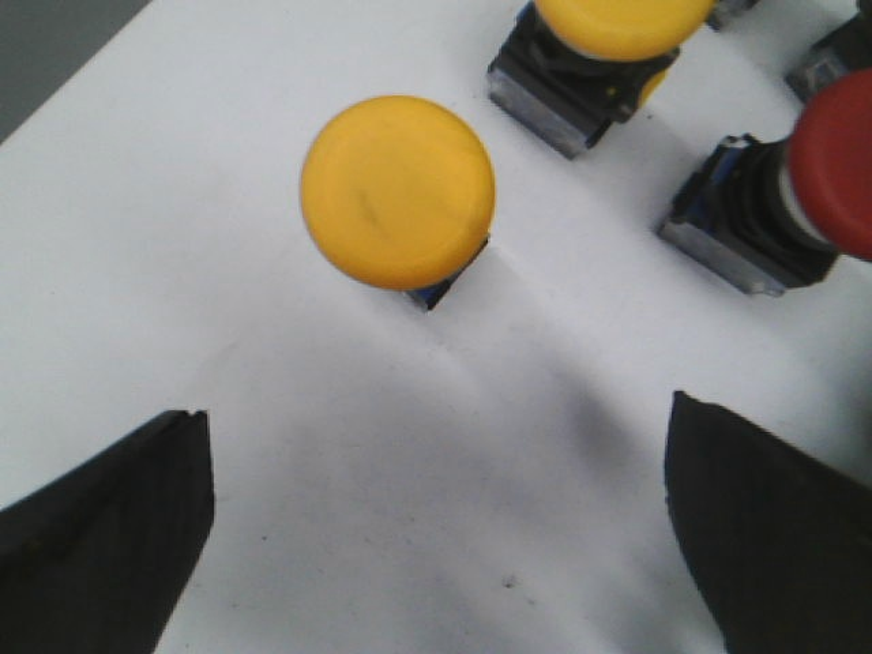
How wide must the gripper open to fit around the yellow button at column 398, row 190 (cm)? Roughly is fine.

4 cm

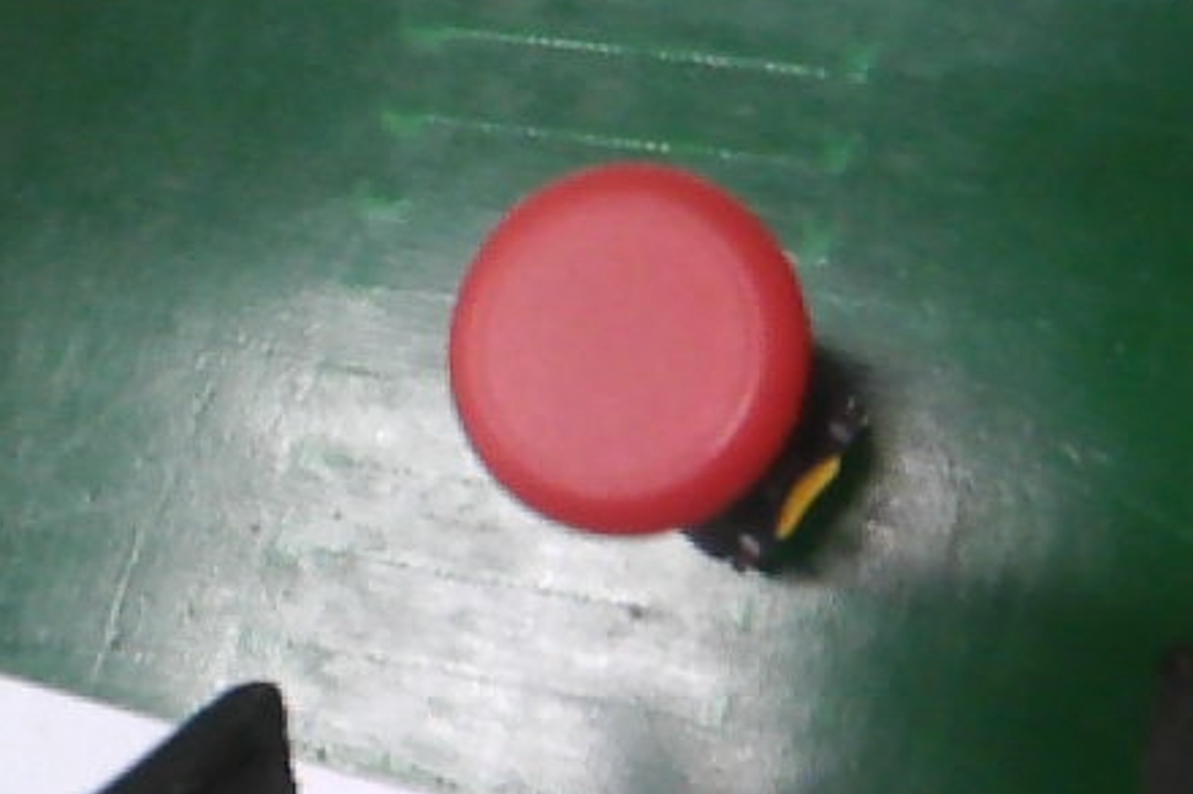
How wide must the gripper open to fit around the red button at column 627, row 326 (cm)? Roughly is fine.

4 cm

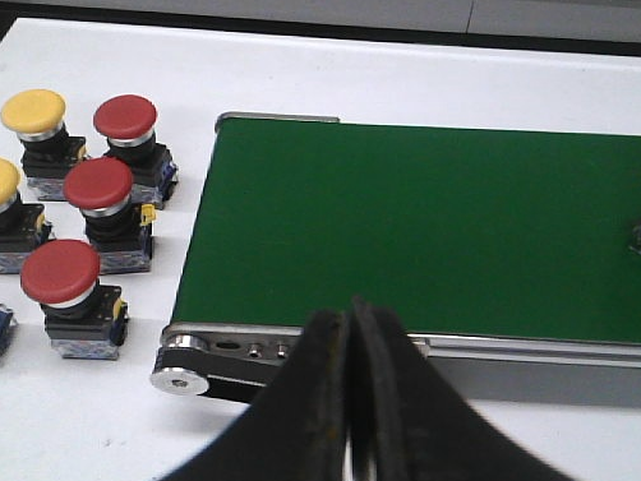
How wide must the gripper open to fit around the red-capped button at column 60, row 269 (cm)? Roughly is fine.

4 cm

